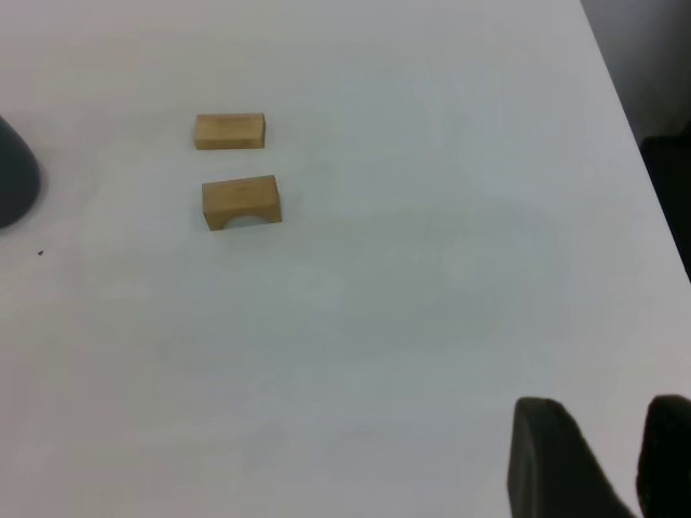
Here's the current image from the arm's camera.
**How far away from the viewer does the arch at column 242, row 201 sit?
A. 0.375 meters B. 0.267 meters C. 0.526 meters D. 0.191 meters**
C

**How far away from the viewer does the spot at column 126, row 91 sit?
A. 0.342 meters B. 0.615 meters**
B

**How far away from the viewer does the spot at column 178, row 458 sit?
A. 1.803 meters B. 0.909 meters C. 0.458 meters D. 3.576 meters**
C

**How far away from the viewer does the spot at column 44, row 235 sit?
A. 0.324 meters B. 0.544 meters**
B

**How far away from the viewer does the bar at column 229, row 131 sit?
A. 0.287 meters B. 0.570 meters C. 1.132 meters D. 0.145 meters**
B

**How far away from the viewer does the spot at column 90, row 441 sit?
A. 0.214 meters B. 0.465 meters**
B

